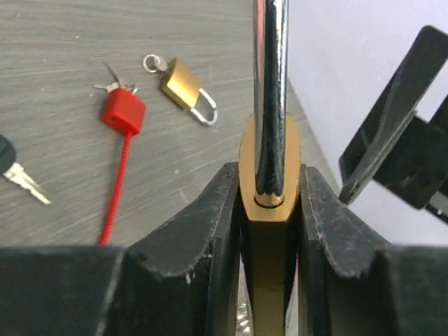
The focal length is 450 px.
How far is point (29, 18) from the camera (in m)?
0.36
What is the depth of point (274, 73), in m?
0.09
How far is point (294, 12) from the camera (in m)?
0.81
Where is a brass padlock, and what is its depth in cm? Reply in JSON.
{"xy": [178, 84], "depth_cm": 47.2}
